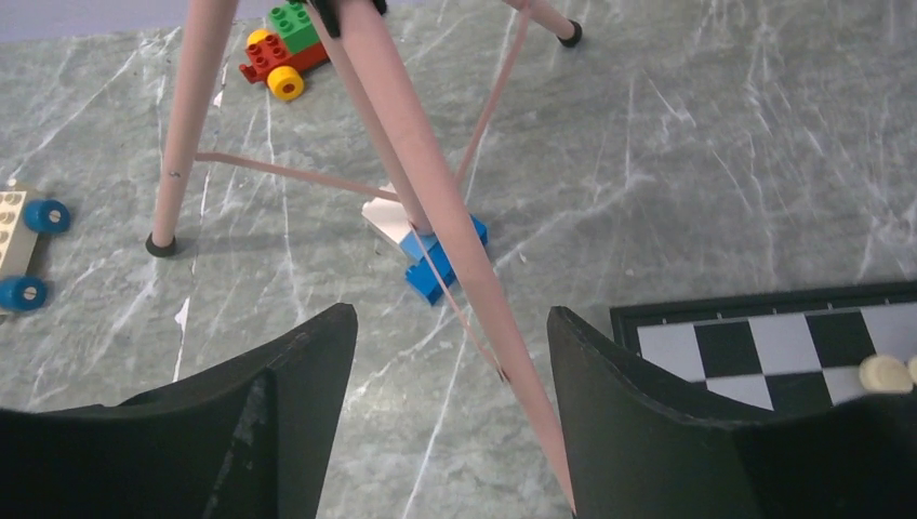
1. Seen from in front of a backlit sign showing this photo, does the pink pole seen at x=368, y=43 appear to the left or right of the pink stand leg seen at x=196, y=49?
right
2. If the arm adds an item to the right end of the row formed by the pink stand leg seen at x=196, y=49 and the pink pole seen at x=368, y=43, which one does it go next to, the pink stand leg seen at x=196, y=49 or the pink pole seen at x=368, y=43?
the pink pole
